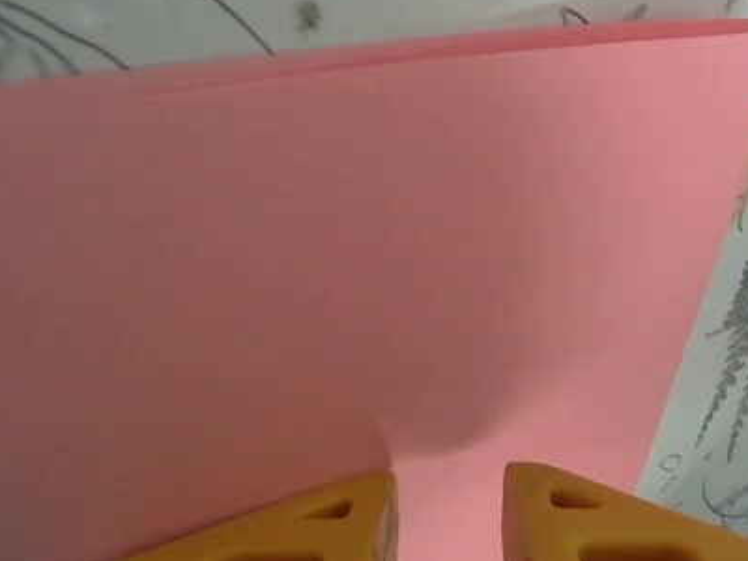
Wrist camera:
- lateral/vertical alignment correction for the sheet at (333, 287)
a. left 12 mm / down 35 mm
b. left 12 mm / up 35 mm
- b
